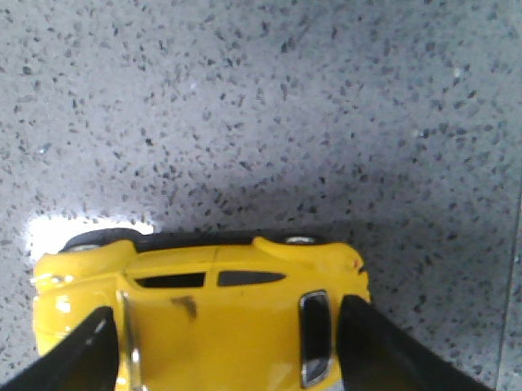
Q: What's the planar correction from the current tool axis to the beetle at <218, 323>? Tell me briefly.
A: 4 mm left and 4 mm up.
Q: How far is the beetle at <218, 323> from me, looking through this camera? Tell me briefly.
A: The beetle at <218, 323> sits about 115 mm away.
